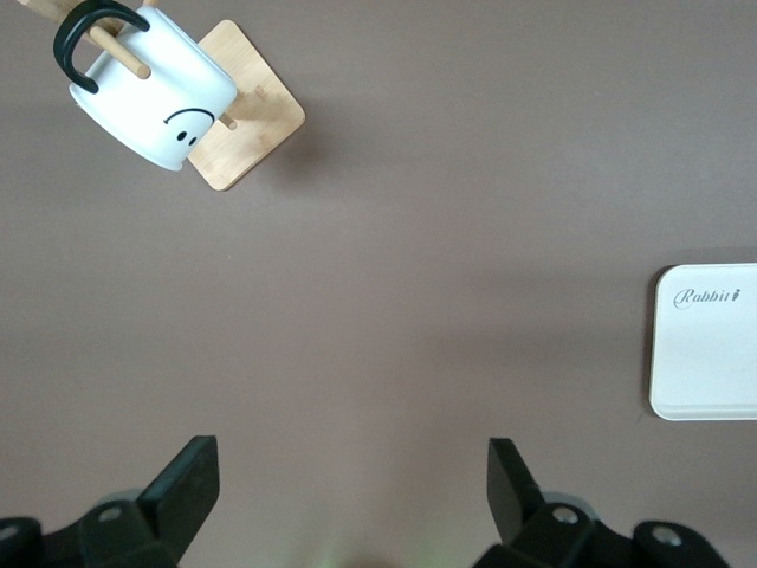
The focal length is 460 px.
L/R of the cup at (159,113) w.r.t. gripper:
left
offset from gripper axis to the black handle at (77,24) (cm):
left by 18.4, then up by 21.9
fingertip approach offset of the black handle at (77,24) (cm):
14.4
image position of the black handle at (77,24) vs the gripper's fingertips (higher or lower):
higher
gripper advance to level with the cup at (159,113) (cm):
17.5
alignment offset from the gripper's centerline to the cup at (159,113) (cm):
left by 14.9, then up by 17.3
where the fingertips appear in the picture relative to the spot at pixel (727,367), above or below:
below
